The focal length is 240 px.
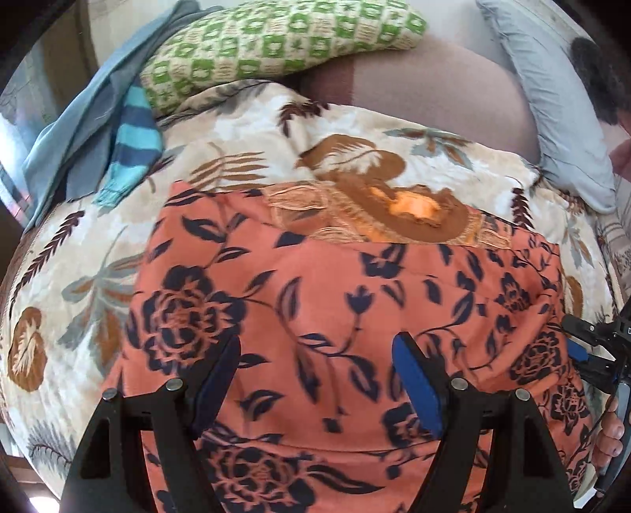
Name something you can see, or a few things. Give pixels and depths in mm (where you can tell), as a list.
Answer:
- cream plush blanket [245, 130]: 303 mm
- green-and-cream checked pillow [275, 35]
- pale blue pillow [552, 98]
- mauve quilted cushion [441, 87]: 317 mm
- turquoise-and-navy striped fabric [133, 145]: 260 mm
- grey-blue cloth [79, 115]

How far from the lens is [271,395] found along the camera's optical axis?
0.132 meters

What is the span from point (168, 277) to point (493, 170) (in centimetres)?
46.4

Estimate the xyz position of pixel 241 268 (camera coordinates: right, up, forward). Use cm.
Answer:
(-5.2, 0.2, 16.9)

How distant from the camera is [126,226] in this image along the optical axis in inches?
8.20

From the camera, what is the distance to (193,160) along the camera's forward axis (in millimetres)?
263

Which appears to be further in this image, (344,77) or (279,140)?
(344,77)

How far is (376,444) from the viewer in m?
0.118

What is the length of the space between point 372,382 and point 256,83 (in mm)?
424

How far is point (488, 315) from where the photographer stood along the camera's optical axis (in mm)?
164

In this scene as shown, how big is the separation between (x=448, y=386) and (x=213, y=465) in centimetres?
14.3

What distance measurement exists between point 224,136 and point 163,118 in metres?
0.169

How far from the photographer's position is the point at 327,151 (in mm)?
281

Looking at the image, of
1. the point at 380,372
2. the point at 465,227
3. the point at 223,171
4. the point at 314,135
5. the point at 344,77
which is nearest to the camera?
the point at 380,372

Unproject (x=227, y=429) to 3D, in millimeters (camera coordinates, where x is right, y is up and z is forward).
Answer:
(-53, -96, 118)

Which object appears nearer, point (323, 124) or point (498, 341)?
point (498, 341)

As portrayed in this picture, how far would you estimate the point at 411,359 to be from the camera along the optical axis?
87 mm

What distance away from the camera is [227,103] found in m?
0.315
